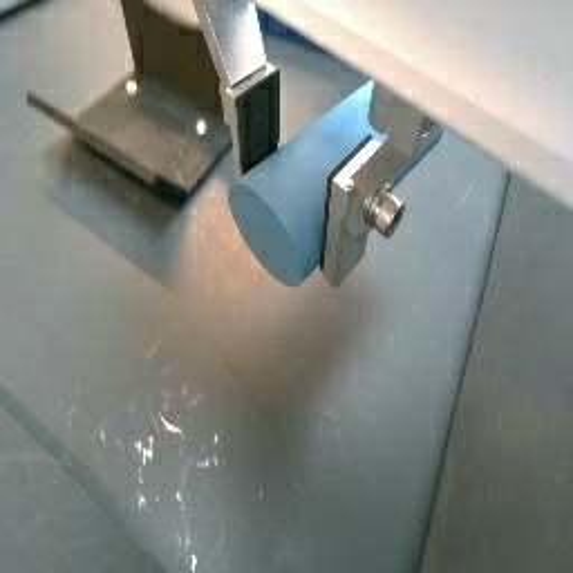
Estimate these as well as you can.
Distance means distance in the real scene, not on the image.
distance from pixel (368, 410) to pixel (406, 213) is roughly 12.8 cm
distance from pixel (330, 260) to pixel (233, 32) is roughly 6.9 cm
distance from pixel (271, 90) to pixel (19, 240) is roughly 20.5 cm
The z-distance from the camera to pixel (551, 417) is 15.5 cm.
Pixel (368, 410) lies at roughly 19.5 cm from the camera.
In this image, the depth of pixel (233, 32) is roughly 12.1 cm.
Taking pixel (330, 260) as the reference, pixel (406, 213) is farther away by 14.0 cm.
